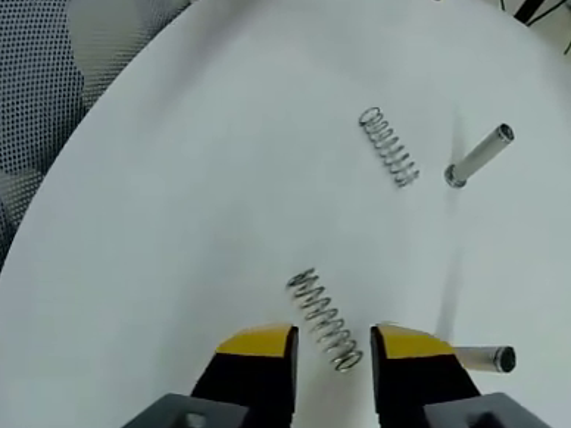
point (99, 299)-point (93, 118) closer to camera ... Point (99, 299)
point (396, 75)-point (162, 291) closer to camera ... Point (162, 291)
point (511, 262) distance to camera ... 166mm
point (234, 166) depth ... 170mm
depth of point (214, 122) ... 180mm
